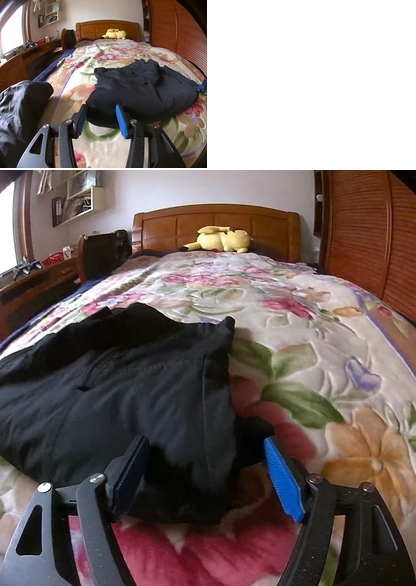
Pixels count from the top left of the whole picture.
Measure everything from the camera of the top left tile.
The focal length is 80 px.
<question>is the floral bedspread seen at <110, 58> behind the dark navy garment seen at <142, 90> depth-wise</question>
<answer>yep</answer>
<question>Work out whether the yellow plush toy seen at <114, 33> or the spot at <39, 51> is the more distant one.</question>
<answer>the yellow plush toy seen at <114, 33></answer>
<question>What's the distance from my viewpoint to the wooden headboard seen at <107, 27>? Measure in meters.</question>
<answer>1.377 meters</answer>
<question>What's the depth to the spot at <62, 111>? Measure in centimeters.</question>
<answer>21.0 centimeters</answer>
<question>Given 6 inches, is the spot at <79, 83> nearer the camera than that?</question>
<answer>nope</answer>
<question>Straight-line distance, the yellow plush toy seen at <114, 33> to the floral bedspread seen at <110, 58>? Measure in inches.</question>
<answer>42.5 inches</answer>
